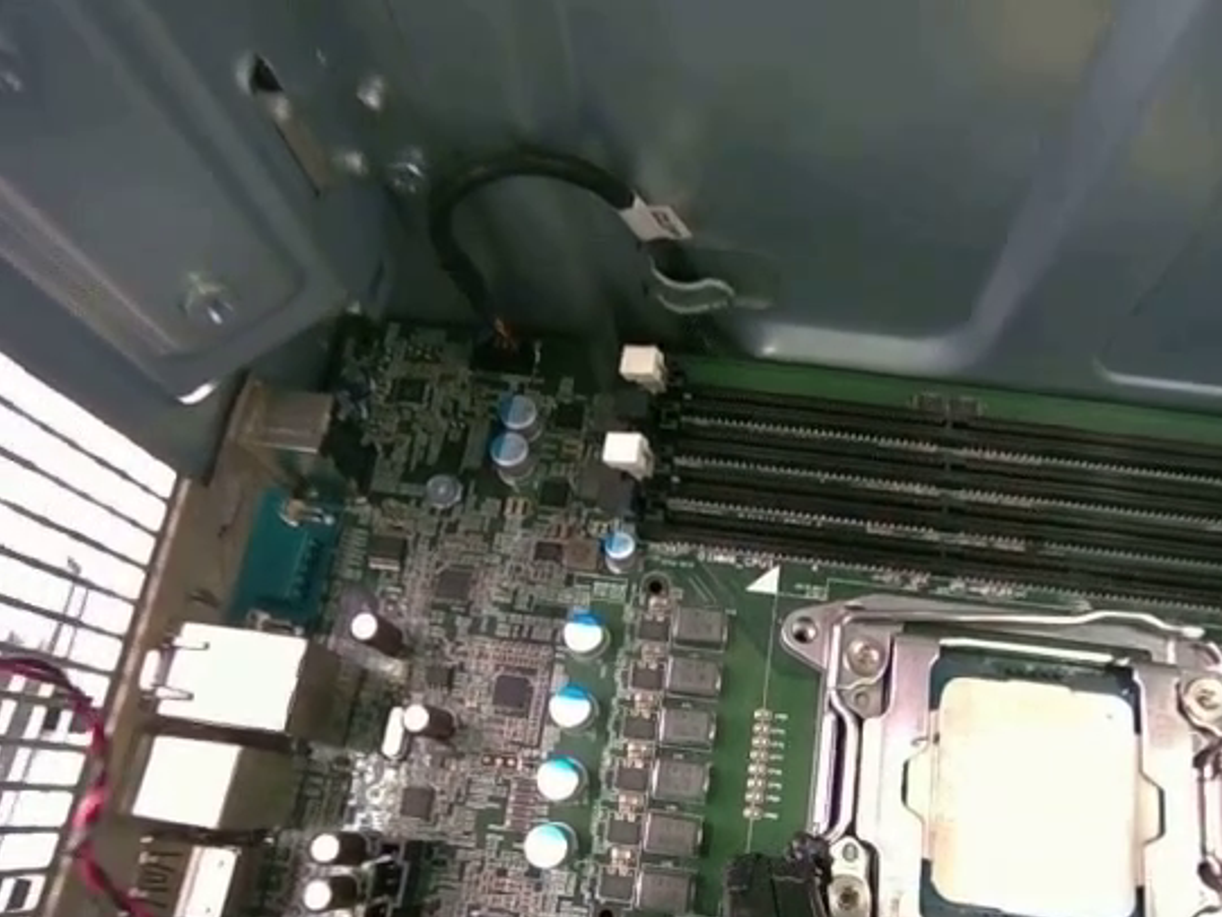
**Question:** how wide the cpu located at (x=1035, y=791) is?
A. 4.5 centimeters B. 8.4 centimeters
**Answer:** A

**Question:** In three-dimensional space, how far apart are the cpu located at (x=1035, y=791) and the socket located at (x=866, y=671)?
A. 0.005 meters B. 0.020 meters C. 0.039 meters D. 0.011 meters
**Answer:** C

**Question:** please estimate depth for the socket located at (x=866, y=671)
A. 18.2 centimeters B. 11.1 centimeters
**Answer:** A

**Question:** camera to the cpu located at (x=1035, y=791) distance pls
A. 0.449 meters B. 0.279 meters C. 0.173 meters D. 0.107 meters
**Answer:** C

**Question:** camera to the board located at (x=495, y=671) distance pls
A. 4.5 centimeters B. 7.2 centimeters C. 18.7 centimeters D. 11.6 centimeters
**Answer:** C

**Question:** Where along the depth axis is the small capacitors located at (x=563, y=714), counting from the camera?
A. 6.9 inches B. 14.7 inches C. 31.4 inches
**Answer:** A

